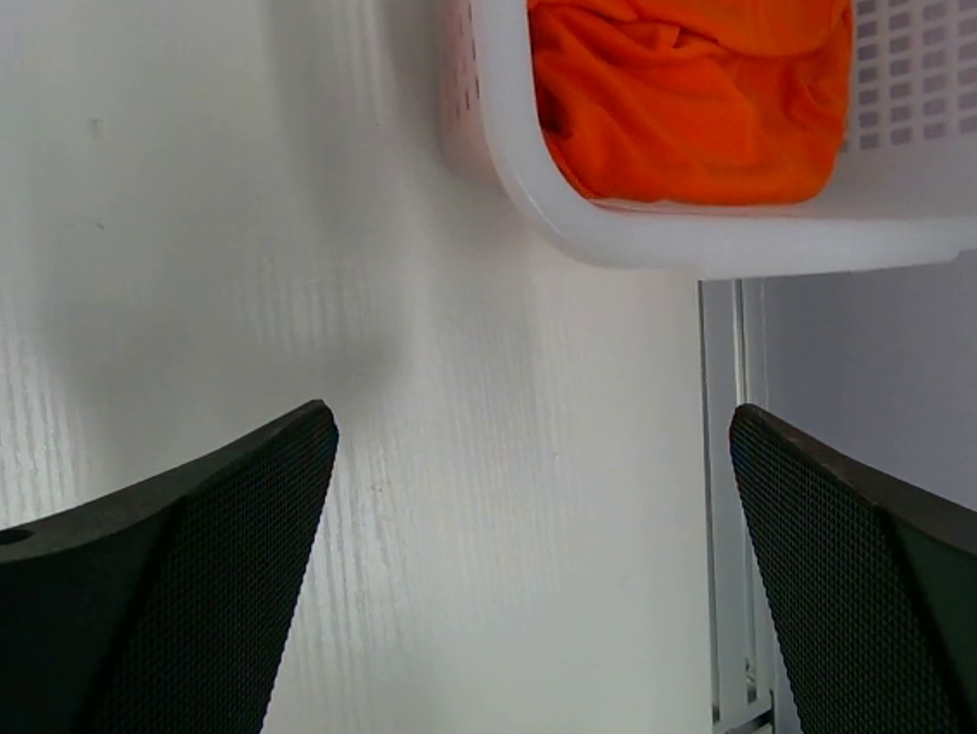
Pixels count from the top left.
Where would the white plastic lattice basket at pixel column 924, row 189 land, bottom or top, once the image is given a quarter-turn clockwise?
Bottom

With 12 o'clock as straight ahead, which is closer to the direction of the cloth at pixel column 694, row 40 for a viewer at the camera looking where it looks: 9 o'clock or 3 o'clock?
3 o'clock

